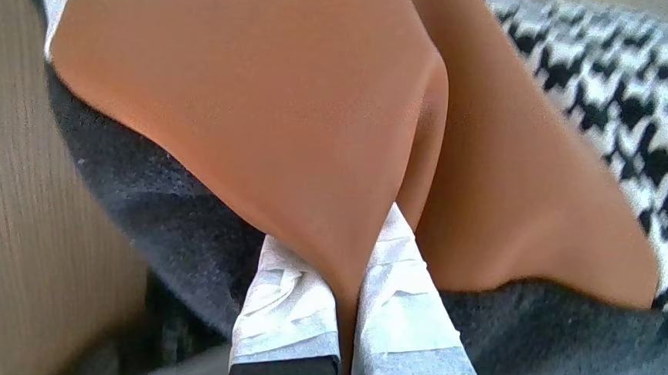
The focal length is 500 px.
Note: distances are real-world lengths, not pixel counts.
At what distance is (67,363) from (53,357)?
0.053 feet

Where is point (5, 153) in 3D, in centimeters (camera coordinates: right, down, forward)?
(-31.7, -3.4, 45.9)

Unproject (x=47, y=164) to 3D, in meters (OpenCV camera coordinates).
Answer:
(-0.284, -0.023, 0.476)

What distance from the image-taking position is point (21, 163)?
1.529 ft

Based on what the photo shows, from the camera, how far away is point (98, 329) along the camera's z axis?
1.700ft

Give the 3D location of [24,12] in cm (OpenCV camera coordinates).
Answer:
(-28.6, -16.2, 44.6)

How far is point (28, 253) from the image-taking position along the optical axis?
481 millimetres

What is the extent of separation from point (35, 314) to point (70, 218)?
110 mm

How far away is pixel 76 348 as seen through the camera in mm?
509

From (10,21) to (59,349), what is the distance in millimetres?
331

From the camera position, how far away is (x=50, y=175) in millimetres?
479

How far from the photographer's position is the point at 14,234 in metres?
0.473

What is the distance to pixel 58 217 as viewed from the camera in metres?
0.487

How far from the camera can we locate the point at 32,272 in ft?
1.597

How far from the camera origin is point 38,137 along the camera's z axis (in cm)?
46.8
